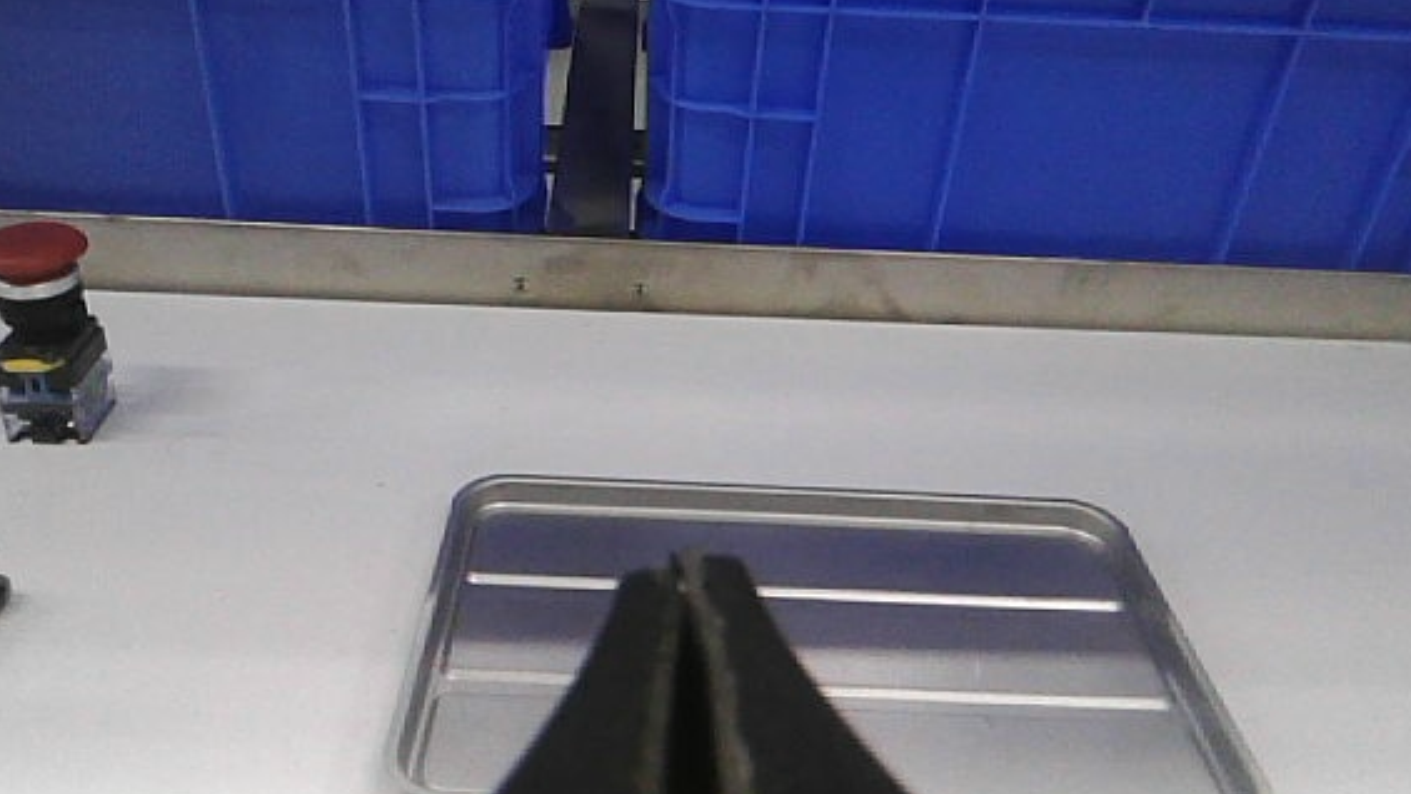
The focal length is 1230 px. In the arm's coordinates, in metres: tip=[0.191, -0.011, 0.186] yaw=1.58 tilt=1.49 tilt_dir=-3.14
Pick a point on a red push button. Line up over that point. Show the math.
Red push button: pixel (43, 333)
Going straight down, the gripper lands: below the picture
Offset right in the picture: about -0.226 m
Offset up in the picture: about 0.311 m
Picture right, in the arm's axes = (cos(yaw), sin(yaw)) = (cos(1.58), sin(1.58)) = (-0.009, 1.000)
Picture up, in the arm's axes = (-sin(yaw), cos(yaw)) = (-1.000, -0.009)
Move = offset right * picture right + offset up * picture up = -0.226 * (-0.009, 1.000) + 0.311 * (-1.000, -0.009) = (-0.309, -0.229) m
New position = tip + move = (0.191, -0.011) + (-0.309, -0.229) = (-0.118, -0.240) m
Length of the move = sqrt((-0.309)^2 + (-0.229)^2) = 0.385 m
Already lined up (within 0.02 m)? 0.385 >= 0.02, so no
